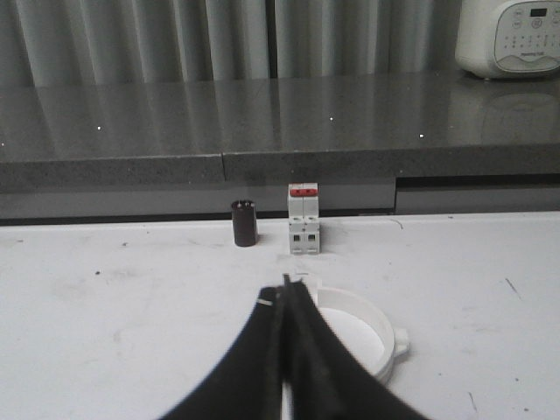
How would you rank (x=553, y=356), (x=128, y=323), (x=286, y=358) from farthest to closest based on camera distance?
1. (x=128, y=323)
2. (x=553, y=356)
3. (x=286, y=358)

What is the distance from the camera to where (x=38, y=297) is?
456mm

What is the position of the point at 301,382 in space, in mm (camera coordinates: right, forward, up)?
(4, 74, -31)

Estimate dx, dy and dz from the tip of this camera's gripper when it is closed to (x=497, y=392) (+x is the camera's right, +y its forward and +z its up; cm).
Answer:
(15.8, 20.2, -10.9)

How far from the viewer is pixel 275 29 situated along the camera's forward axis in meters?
1.099

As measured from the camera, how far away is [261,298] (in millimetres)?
104

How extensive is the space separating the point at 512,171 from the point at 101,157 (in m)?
0.525

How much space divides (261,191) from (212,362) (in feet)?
0.889

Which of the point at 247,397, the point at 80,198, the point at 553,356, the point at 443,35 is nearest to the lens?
the point at 247,397

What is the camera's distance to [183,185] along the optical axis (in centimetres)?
58.6

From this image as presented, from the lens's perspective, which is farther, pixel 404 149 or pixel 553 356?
pixel 404 149

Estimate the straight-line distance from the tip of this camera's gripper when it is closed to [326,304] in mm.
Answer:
310

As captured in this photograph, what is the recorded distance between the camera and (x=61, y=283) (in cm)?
47.9

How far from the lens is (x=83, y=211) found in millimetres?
612

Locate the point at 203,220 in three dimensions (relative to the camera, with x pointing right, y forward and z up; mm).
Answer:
(-102, 596, -29)

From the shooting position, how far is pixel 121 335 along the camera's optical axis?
397 mm

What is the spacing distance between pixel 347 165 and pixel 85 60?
936 millimetres

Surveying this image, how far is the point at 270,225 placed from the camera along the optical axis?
57.5cm

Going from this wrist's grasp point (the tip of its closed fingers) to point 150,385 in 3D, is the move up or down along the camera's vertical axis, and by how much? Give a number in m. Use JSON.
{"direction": "down", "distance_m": 0.114}

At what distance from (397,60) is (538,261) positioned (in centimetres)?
80.3

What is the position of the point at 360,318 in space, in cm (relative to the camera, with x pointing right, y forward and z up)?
(7.7, 39.9, -10.9)

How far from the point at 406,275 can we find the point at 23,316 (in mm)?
390

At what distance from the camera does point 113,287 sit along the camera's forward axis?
0.466 metres

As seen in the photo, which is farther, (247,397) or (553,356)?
(553,356)

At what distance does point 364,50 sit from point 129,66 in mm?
634

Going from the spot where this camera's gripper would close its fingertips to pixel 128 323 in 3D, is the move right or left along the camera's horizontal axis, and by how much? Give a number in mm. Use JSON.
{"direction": "left", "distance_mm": 145}

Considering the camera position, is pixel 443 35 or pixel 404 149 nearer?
pixel 404 149
